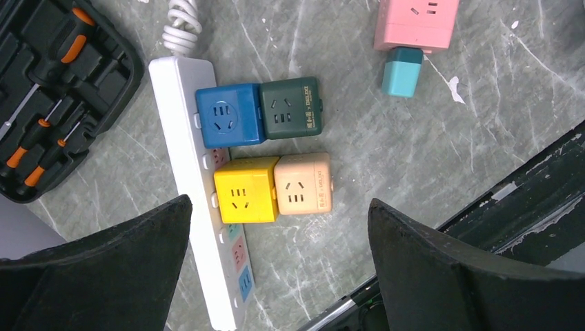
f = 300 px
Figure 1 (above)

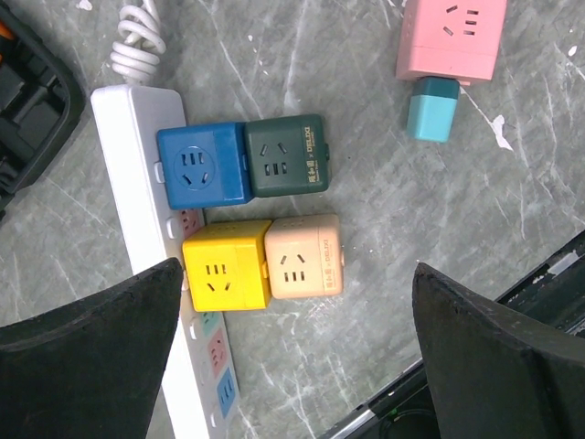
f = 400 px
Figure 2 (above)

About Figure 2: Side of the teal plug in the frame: right.
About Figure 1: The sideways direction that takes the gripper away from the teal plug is left.
